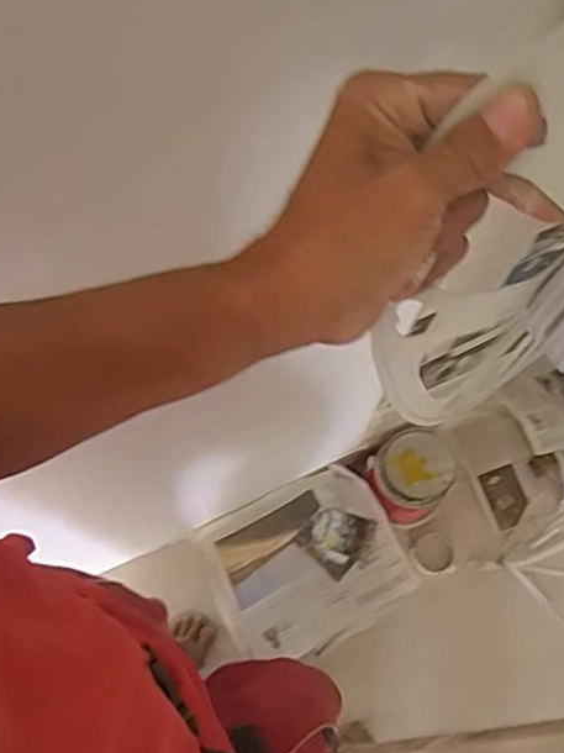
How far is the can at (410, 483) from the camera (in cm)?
136.5
